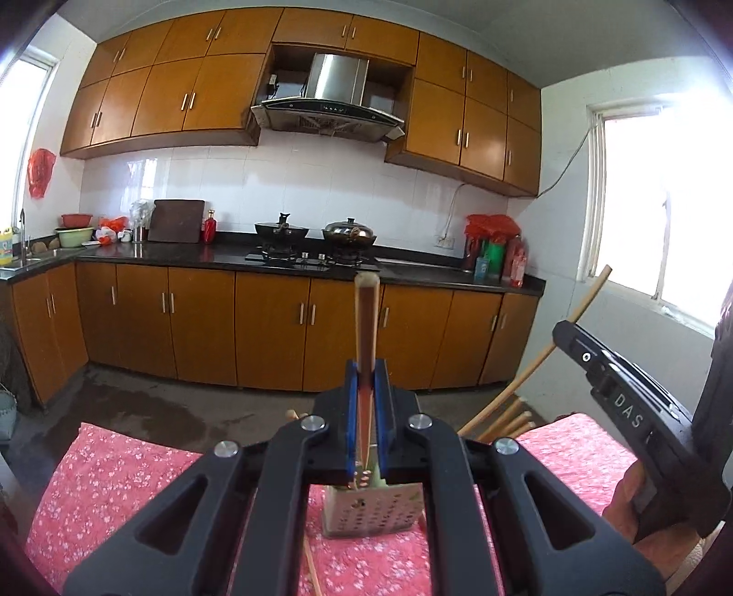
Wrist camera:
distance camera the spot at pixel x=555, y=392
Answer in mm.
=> 1418 mm
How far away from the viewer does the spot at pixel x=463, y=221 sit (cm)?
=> 196.9 cm
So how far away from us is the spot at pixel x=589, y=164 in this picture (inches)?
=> 46.2 in
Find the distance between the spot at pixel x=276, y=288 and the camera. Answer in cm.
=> 126.9 cm
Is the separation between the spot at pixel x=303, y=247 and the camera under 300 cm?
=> yep
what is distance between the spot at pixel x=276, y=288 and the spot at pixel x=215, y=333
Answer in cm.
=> 40.5 cm
